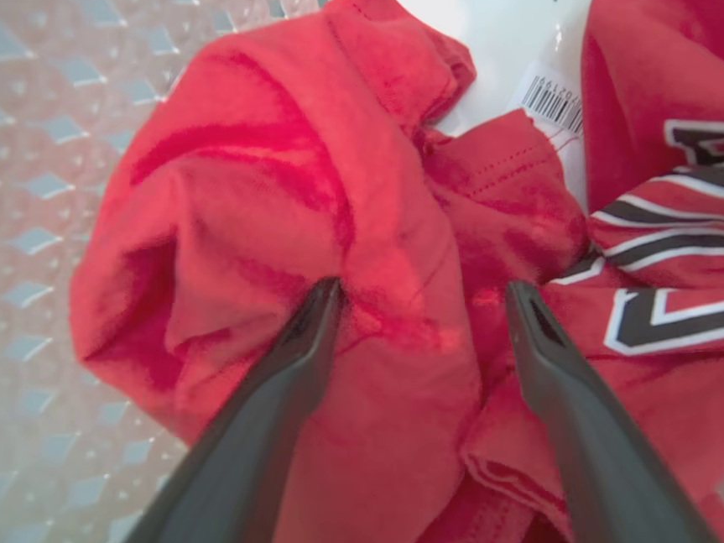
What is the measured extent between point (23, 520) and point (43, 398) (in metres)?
0.03

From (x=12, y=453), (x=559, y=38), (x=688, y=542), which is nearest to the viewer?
(x=688, y=542)

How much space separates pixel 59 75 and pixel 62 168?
25mm

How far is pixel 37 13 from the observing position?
0.10 m

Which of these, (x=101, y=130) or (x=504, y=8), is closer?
(x=101, y=130)

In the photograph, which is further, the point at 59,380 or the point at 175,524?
the point at 59,380

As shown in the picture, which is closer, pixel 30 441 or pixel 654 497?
pixel 654 497

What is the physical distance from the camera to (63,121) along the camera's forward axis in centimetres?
12.1

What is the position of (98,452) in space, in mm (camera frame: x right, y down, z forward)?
(-81, 56, 131)

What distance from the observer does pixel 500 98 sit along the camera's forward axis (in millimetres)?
175

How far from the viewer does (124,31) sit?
12.5 centimetres

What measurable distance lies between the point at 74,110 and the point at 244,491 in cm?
11.5

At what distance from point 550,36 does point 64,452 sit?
0.23 metres

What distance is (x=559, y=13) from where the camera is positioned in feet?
0.56

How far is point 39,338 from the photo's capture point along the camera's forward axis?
129 millimetres

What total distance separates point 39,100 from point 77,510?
0.365ft

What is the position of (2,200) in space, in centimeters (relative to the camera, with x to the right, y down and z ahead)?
(-9.2, -1.8, 11.4)

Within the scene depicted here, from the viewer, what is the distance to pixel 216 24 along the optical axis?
15.2 cm

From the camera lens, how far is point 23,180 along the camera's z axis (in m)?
0.12

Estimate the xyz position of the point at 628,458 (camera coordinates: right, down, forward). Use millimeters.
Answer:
(42, 29, 58)

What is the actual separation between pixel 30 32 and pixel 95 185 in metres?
0.04

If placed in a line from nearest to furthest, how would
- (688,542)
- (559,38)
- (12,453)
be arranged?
(688,542) < (12,453) < (559,38)

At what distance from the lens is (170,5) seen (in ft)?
0.44
